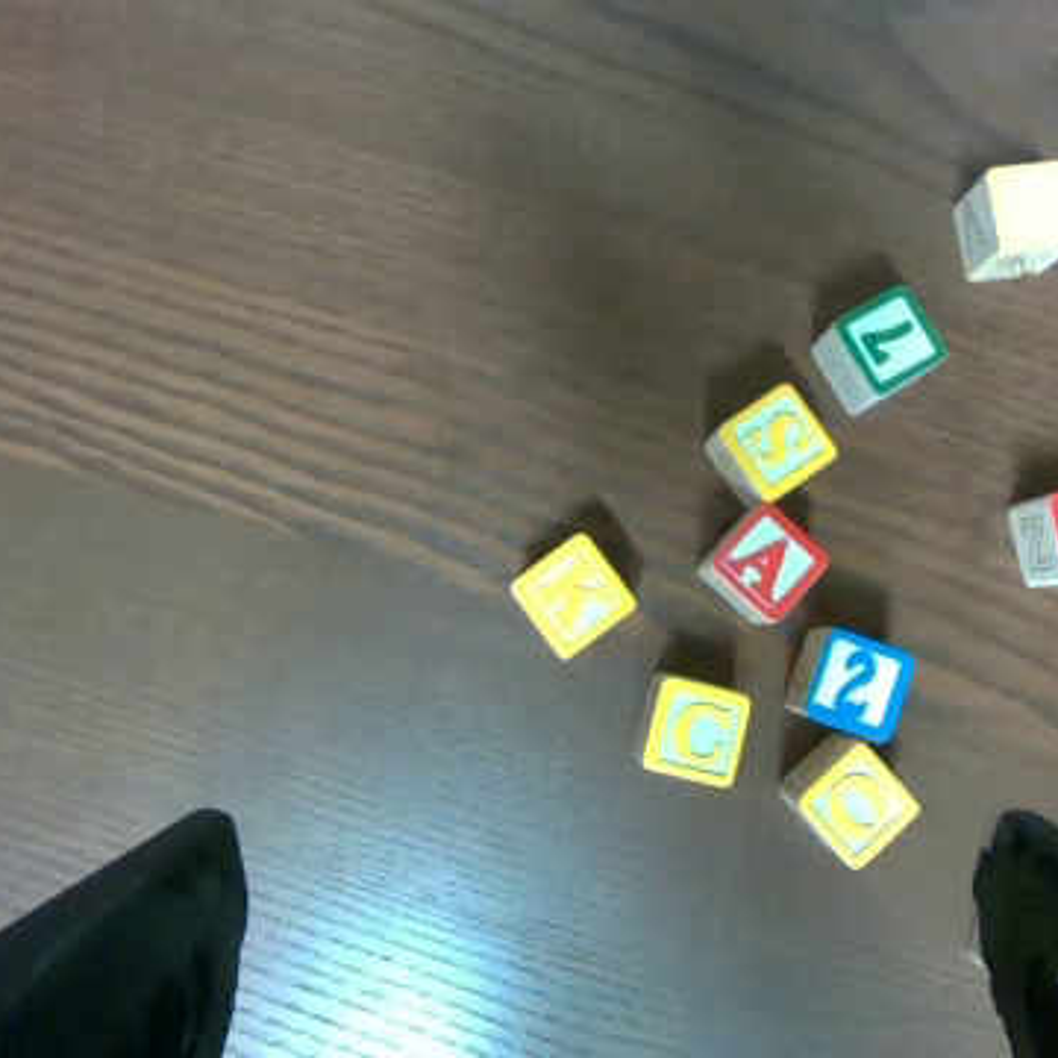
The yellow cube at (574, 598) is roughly 3 centimetres across.
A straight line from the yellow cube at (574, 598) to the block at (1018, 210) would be 20 centimetres long.
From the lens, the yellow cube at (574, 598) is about 31 centimetres away.
